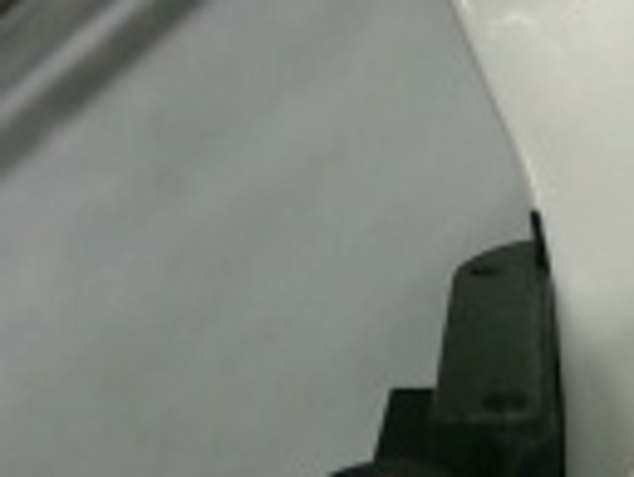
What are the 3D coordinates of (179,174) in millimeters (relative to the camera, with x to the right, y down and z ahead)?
(-23, -11, 199)

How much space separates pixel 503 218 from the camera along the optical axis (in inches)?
7.40

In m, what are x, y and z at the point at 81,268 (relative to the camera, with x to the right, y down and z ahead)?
(-0.039, 0.005, 0.197)

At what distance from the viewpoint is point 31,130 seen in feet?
0.671

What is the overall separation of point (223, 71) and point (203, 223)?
1.14 inches

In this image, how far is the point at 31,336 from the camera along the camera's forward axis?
0.195 meters

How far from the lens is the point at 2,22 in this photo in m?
0.210

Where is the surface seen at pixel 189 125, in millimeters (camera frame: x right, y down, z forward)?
(-22, -20, 201)

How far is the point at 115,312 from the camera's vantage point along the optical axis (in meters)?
0.194

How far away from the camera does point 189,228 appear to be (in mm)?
196

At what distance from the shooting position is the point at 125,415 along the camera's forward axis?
0.620 ft

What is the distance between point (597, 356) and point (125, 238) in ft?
0.415

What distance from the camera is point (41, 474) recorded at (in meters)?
0.188

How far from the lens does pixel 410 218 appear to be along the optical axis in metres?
0.190
